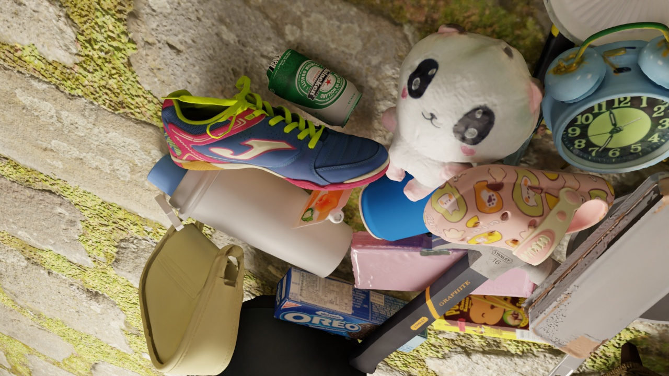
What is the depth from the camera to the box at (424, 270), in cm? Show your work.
Edge pixels: (351, 263), (526, 274)
Physical size parallel to the image plane: about 22.5 cm
Apparent size = sqrt((526 - 351)^2 + (274 - 263)^2) = 175 px
Focal length: about 480 px
Distance = focal length * physical size / apparent size = 480 * 22.5 / 175 = 61.7 cm
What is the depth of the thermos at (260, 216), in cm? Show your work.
Edge pixels: (183, 177), (350, 247)
Physical size parallel to the image plane: about 23.8 cm
Apparent size = sqrt((350 - 183)^2 + (247 - 177)^2) = 181 px
Distance = focal length * physical size / apparent size = 480 * 23.8 / 181 = 63.1 cm
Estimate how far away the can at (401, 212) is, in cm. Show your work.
Edge pixels: (361, 190), (436, 190)
Physical size parallel to the image plane: about 8.6 cm
Apparent size = 436 - 361 = 75 px
Distance = focal length * physical size / apparent size = 480 * 8.6 / 75 = 55.0 cm
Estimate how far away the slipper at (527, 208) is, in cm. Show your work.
Edge pixels: (427, 202), (599, 221)
Physical size parallel to the image plane: about 16.1 cm
Apparent size = sqrt((599 - 427)^2 + (221 - 202)^2) = 173 px
Distance = focal length * physical size / apparent size = 480 * 16.1 / 173 = 44.7 cm
